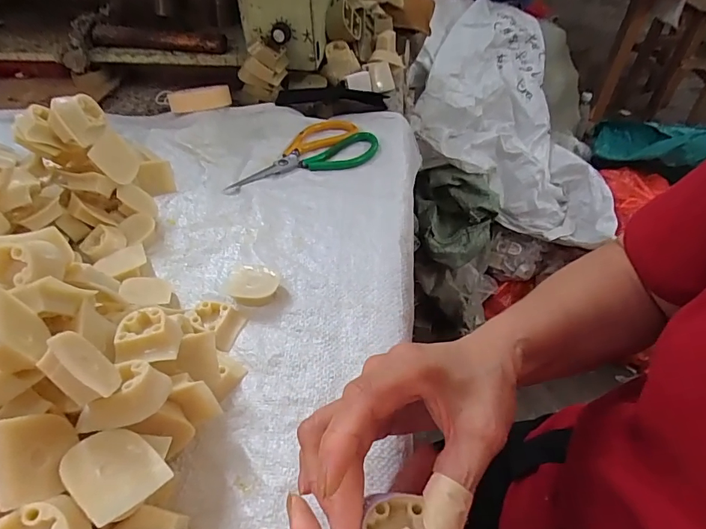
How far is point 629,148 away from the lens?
1.210 meters

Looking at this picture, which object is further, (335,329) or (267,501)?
(335,329)

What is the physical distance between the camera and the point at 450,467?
194 mm

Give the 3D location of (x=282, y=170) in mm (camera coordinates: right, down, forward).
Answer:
(-84, -112, 524)

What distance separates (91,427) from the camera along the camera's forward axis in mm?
233

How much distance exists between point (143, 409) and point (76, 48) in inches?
25.11

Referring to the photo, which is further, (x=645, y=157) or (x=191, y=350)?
(x=645, y=157)

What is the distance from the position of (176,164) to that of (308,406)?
35.9 centimetres

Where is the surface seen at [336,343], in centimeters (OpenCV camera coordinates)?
(-1.4, 6.4, 35.5)

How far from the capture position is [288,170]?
1.725 ft

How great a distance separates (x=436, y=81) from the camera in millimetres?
1076

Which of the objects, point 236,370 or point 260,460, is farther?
point 236,370

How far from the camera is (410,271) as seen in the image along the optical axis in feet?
1.407

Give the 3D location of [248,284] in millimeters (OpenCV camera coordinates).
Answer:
(-90, 17, 375)

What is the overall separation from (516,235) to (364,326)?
91.9cm

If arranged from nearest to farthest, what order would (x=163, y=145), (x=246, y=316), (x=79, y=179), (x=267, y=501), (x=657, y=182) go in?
(x=267, y=501) < (x=246, y=316) < (x=79, y=179) < (x=163, y=145) < (x=657, y=182)

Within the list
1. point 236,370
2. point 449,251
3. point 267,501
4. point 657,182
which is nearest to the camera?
point 267,501

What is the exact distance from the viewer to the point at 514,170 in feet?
3.577

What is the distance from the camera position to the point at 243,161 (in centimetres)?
53.2

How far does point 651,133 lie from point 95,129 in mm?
1383

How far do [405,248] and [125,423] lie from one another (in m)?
0.297

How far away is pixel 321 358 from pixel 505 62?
1.152 m

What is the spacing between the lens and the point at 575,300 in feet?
0.968
